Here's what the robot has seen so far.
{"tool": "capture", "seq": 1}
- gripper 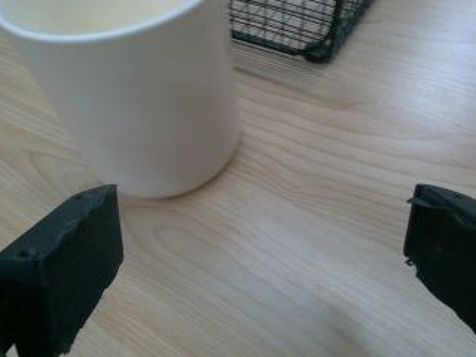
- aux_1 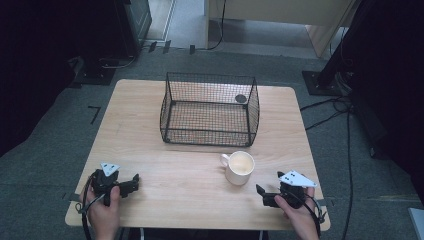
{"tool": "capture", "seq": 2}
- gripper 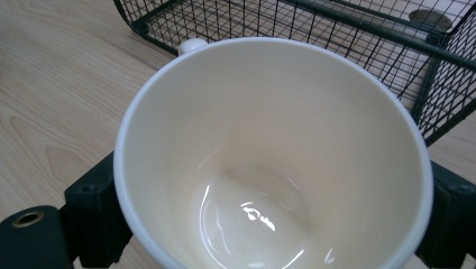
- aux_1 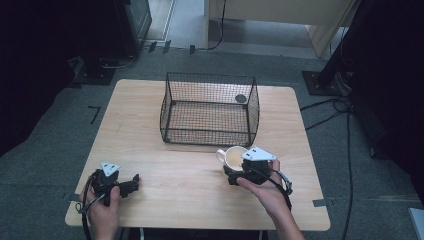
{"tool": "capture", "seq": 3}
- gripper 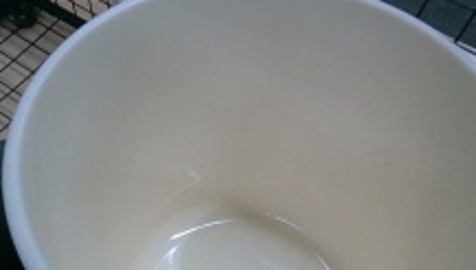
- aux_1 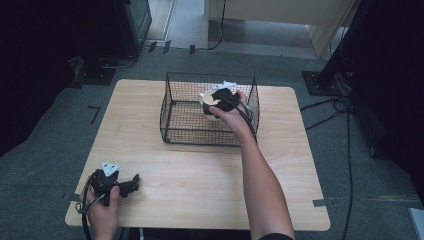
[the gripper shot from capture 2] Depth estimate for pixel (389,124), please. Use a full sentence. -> The camera is separated from pixel (389,124) by 7.8 centimeters.
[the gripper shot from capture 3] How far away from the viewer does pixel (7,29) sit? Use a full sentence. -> In camera coordinates, pixel (7,29) has a depth of 24.0 centimeters.
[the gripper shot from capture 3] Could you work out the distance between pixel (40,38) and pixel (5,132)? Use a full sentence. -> Pixel (5,132) lies at a distance from pixel (40,38) of about 5.8 centimeters.
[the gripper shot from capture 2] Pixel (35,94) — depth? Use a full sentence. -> From where the picture was taken, pixel (35,94) is about 24.7 centimeters away.
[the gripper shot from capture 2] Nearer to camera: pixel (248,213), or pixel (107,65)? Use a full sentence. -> Between pixel (248,213) and pixel (107,65), the lens is nearest to pixel (248,213).
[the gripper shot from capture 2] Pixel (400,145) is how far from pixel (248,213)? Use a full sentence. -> Pixel (400,145) lies at a distance from pixel (248,213) of about 7.8 centimeters.
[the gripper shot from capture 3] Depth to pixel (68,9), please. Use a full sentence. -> The camera is separated from pixel (68,9) by 25.3 centimeters.
